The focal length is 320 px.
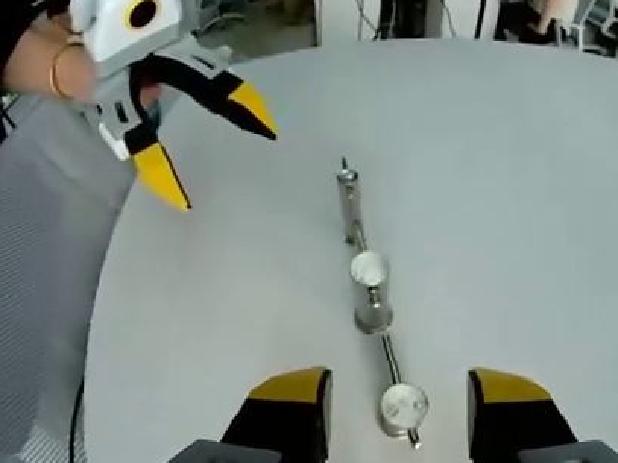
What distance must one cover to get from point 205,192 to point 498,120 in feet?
1.10

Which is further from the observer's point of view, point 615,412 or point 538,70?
point 538,70

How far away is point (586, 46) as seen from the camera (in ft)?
6.12

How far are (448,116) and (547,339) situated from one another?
26.6cm

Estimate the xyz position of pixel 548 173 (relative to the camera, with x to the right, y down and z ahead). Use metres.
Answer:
(0.233, -0.059, 0.249)

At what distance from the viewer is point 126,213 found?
0.32 m

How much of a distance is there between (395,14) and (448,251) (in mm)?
2496

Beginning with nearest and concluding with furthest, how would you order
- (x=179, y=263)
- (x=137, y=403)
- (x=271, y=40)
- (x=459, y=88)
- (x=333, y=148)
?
(x=137, y=403), (x=179, y=263), (x=333, y=148), (x=459, y=88), (x=271, y=40)

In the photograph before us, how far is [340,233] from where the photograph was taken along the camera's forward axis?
0.25 metres

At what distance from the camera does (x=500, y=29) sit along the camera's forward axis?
172.9 cm

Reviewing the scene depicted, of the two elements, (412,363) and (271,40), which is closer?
(412,363)

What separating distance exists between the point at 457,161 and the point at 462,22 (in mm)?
1940

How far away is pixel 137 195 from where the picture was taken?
33.7 cm

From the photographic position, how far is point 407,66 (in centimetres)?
42.0

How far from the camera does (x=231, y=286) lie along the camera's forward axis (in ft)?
0.79

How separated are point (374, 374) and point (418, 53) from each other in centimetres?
48.5

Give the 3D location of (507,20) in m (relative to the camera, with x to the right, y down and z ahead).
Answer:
(1.350, -1.583, 1.638)

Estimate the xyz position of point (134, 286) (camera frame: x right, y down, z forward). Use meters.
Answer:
(-0.162, 0.048, 0.259)

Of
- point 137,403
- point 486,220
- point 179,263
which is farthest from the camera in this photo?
point 179,263

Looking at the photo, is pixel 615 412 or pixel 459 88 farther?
pixel 459 88

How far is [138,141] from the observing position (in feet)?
0.58

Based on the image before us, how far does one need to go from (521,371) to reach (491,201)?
148 mm

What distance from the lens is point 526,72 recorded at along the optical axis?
386 millimetres
